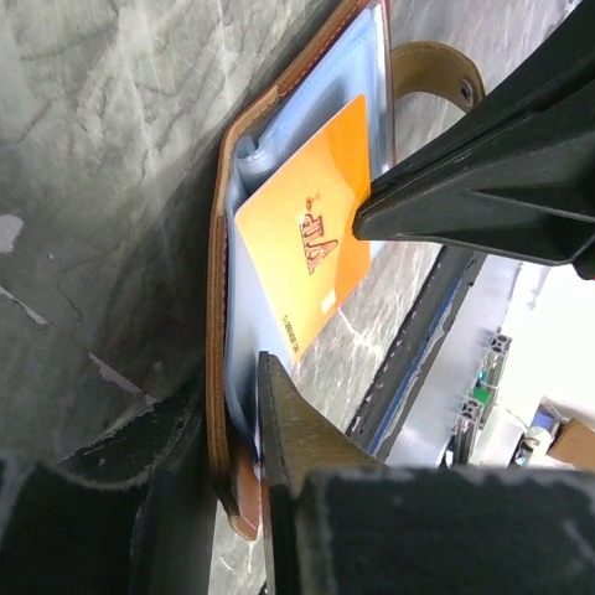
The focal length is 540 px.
the card holder at [347, 67] distance (gripper tips)	9 centimeters
